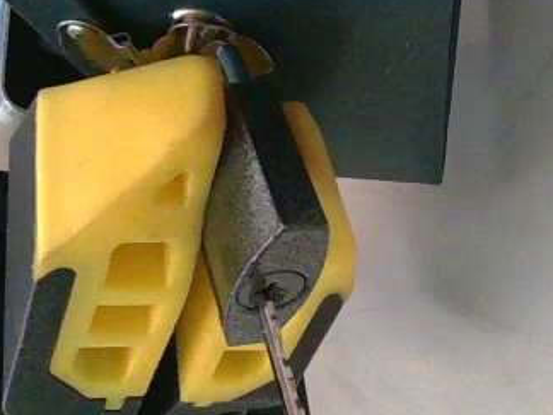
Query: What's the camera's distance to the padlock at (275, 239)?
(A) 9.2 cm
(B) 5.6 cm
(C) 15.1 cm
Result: A
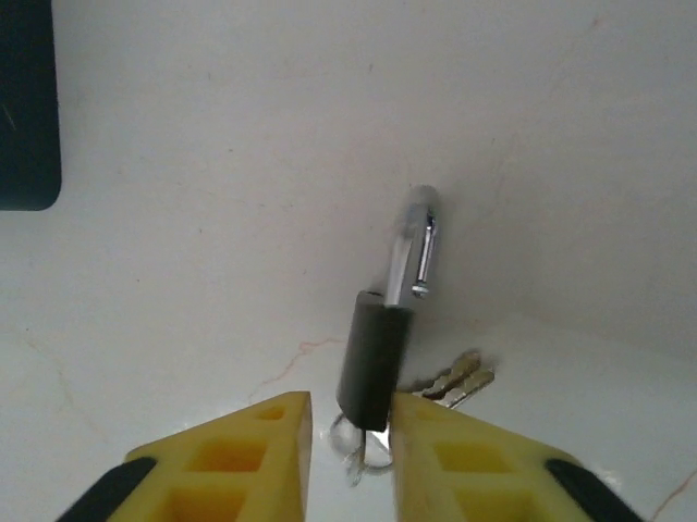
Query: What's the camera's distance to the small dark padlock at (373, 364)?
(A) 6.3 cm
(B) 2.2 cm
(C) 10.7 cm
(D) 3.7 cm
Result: C
